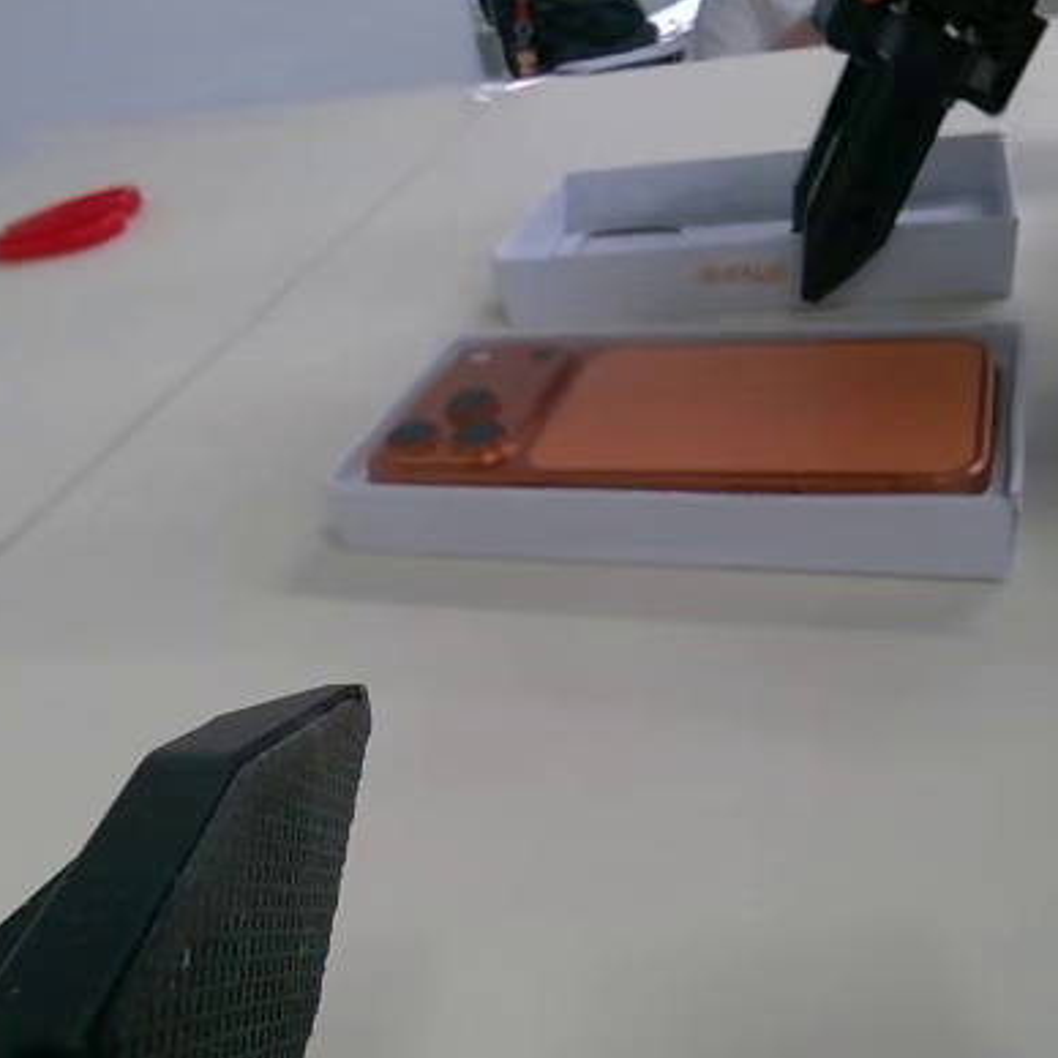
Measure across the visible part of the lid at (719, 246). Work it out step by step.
True size ≈ 17.4 cm
Edge pixels: (495, 272), (1015, 214)
Size in pixels = √((1015 − 495)² + (272 − 214)²) = 523 px
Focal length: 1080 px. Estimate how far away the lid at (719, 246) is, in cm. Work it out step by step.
Distance from the camera = focal length × true size ÷ size in pixels = 1080 × 17.4 ÷ 523 = 35.9 cm
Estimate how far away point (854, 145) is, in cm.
31.8
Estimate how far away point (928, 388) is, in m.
0.266
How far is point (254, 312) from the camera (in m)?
0.441
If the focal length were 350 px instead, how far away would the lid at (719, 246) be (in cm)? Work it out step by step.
Distance from the camera = focal length × true size ÷ size in pixels = 350 × 17.4 ÷ 523 = 11.6 cm
